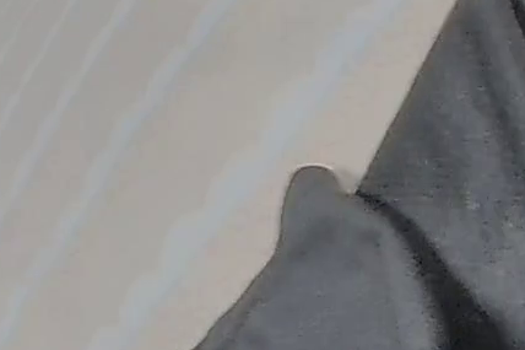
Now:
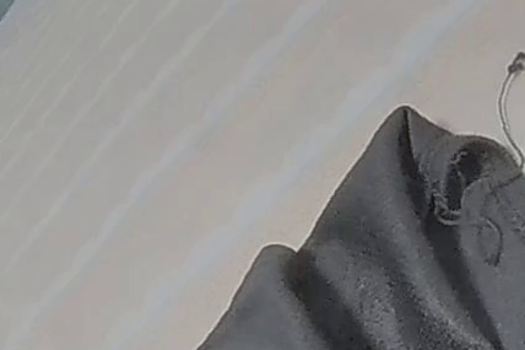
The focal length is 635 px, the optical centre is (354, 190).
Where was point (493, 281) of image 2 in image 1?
out of view
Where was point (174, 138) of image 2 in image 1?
[158, 66]
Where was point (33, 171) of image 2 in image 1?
out of view
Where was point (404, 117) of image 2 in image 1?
out of view
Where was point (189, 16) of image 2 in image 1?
out of view
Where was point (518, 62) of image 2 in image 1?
out of view
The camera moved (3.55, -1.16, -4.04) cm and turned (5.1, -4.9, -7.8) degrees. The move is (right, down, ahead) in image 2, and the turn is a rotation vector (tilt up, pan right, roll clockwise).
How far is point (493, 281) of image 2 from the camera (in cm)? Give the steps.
Match in image 1: out of view, so can't triangulate
Depth ≈ 15.0 cm
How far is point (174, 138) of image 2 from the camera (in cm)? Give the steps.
Match in image 1: (158, 66)
Lens distortion: too large to triangulate
Depth ≈ 30.7 cm
